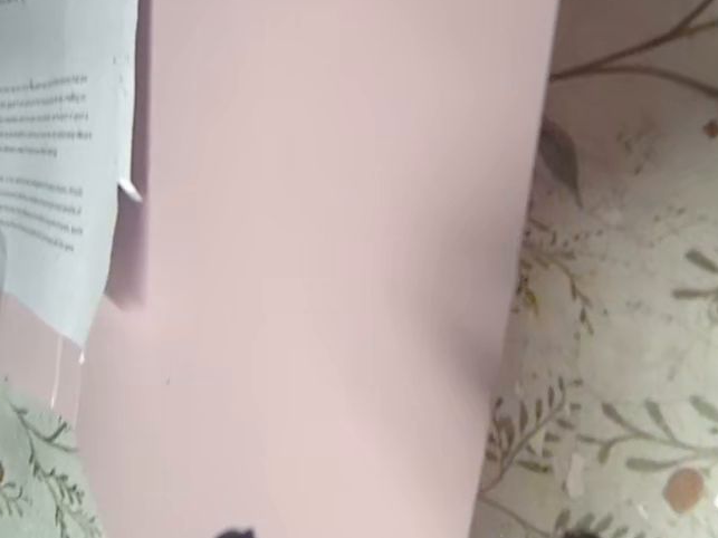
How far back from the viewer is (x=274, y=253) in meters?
0.20

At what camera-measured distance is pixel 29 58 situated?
0.31 metres

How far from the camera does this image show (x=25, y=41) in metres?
0.31

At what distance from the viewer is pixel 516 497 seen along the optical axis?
19.8 cm

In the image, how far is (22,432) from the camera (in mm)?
379

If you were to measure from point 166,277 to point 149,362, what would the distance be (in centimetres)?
3.7

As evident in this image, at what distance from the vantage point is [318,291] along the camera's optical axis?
19.0cm

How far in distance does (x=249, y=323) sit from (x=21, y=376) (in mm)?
203

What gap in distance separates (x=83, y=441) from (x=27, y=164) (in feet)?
0.36

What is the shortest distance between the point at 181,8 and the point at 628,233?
13.7 centimetres

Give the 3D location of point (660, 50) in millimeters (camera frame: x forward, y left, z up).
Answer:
(153, -65, 44)

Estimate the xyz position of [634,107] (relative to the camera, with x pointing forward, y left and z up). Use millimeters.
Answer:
(159, -61, 34)

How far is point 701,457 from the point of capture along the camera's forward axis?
0.17 meters

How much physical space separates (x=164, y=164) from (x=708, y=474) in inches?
6.55

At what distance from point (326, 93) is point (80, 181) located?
14.8 cm

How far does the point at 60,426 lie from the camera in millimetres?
352

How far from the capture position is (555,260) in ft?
0.59

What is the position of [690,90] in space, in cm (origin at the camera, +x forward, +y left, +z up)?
(15.1, -7.0, 3.5)
